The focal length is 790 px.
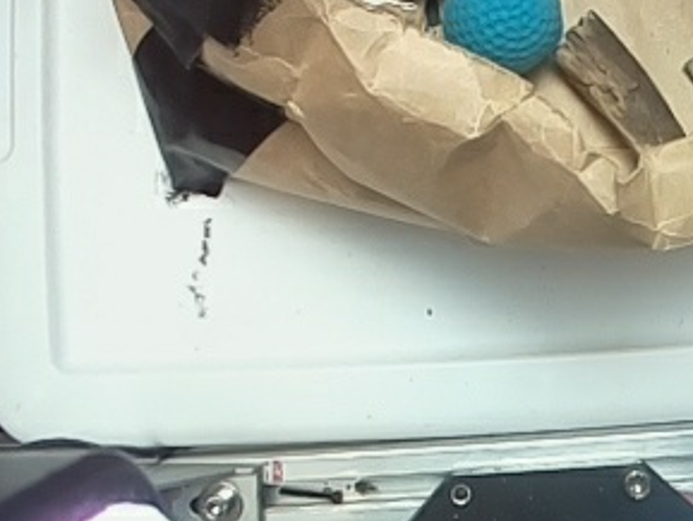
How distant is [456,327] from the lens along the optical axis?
0.290m

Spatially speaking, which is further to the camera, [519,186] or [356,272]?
[356,272]

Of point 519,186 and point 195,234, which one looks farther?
point 195,234

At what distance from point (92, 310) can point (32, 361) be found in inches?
1.20

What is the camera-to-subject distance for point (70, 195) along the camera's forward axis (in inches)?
12.45

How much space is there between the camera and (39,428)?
0.315m

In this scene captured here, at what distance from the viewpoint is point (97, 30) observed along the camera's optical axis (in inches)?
12.42

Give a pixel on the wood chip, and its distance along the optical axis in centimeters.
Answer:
(622, 82), 26.9 centimeters

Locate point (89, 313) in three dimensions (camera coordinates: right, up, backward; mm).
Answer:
(-98, -20, -313)

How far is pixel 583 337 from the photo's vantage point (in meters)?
0.283

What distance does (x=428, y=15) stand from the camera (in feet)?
0.939

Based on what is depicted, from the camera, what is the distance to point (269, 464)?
11.95 inches

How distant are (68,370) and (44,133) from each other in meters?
0.092

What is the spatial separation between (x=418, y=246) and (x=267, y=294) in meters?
0.059

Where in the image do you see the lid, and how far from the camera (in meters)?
[507,330], 0.287 meters

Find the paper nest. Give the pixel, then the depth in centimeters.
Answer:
(432, 111), 18.4 centimeters

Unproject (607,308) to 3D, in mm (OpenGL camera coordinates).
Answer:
(95, -18, -282)

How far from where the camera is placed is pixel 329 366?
297mm

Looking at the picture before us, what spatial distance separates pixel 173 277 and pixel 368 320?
0.248 ft

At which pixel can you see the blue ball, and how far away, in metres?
(502, 10), 0.253 metres
